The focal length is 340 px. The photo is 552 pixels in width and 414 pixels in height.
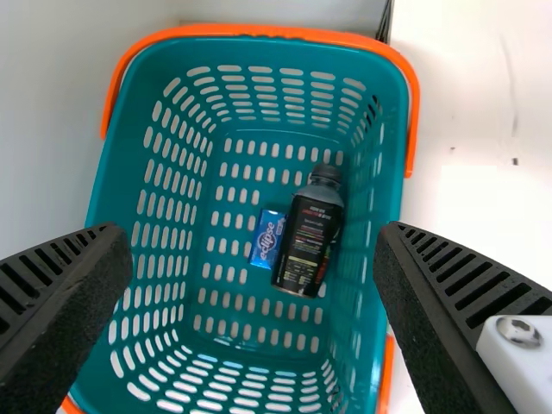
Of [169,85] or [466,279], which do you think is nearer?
[466,279]

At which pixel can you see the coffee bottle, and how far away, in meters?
(305, 243), 0.398 meters

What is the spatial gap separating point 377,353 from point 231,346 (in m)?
0.261

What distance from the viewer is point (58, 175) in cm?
35.3

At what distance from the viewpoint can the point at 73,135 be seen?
0.364 meters

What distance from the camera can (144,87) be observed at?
32.4 centimetres

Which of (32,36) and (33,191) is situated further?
(33,191)

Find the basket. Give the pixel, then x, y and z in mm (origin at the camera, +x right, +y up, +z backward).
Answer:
(394,138), at (97, 52, -277)

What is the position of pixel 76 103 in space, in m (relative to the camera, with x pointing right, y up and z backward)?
(-0.217, 0.107, -0.362)

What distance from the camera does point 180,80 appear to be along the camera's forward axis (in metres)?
0.366

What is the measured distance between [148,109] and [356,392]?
31.9 cm

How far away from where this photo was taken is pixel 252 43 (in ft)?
1.062

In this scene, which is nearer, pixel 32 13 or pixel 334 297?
pixel 32 13

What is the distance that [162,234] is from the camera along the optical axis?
390 millimetres

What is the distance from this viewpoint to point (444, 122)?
1.080 ft

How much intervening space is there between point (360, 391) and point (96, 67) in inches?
16.67

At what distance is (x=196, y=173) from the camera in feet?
1.468

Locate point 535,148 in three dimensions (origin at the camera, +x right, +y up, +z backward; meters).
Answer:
(0.246, 0.050, -0.317)

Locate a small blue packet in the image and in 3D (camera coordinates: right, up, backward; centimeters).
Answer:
[266,237], at (-1.2, -4.8, -44.7)

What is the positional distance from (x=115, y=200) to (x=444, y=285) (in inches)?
11.51
